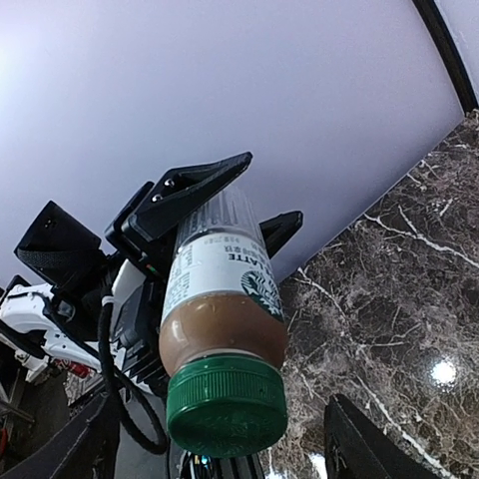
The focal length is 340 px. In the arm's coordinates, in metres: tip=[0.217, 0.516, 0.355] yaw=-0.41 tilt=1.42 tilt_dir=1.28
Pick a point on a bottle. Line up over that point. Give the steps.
Bottle: pixel (224, 331)
Where the gripper would land: (222, 414)
Error right in the image: about 0.003 m
Error up in the image: about 0.030 m
Image right, in the arm's axes = (cos(yaw), sin(yaw)) = (cos(-0.41), sin(-0.41)) = (0.917, -0.399)
Image up, in the arm's axes = (-sin(yaw), cos(yaw)) = (0.399, 0.917)
Move = error right * image right + error up * image up = 0.003 * (0.917, -0.399) + 0.030 * (0.399, 0.917) = (0.015, 0.026) m
Target = tip + move = (0.217, 0.516) + (0.015, 0.026) = (0.232, 0.542) m
Length of the move = sqrt(0.015^2 + 0.026^2) = 0.030 m
Already lined up (within 0.02 m)? 0.030 >= 0.02, so no
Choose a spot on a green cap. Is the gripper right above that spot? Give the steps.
Green cap: pixel (226, 398)
Where the gripper would land: (222, 414)
Error right in the image: about 0.004 m
Error up in the image: about 0.003 m
Image right, in the arm's axes = (cos(yaw), sin(yaw)) = (cos(-0.41), sin(-0.41)) = (0.917, -0.399)
Image up, in the arm's axes = (-sin(yaw), cos(yaw)) = (0.399, 0.917)
Move = error right * image right + error up * image up = 0.004 * (0.917, -0.399) + 0.003 * (0.399, 0.917) = (0.005, 0.001) m
Target = tip + move = (0.217, 0.516) + (0.005, 0.001) = (0.222, 0.517) m
Length of the move = sqrt(0.005^2 + 0.001^2) = 0.005 m
Lined up (within 0.02 m)? 0.005 < 0.02, so yes
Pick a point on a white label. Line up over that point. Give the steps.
White label: pixel (220, 261)
Where the gripper would land: (222, 414)
Error right in the image: about 0.003 m
Error up in the image: about 0.067 m
Image right, in the arm's axes = (cos(yaw), sin(yaw)) = (cos(-0.41), sin(-0.41)) = (0.917, -0.399)
Image up, in the arm's axes = (-sin(yaw), cos(yaw)) = (0.399, 0.917)
Move = error right * image right + error up * image up = 0.003 * (0.917, -0.399) + 0.067 * (0.399, 0.917) = (0.029, 0.060) m
Target = tip + move = (0.217, 0.516) + (0.029, 0.060) = (0.246, 0.576) m
Length of the move = sqrt(0.029^2 + 0.060^2) = 0.067 m
Already lined up (within 0.02 m)? 0.067 >= 0.02, so no
